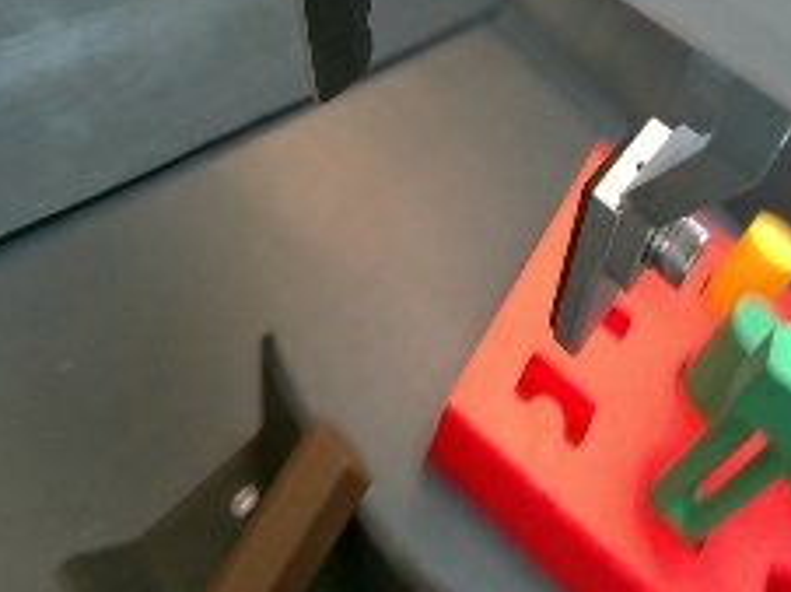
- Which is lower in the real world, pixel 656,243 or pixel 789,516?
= pixel 789,516
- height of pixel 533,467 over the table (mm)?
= 50
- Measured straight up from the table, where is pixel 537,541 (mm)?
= 18
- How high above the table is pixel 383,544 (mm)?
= 59
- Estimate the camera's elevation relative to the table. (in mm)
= 292
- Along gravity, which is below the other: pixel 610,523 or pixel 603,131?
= pixel 603,131
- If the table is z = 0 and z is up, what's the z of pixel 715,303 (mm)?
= 53
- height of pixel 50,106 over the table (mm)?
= 39
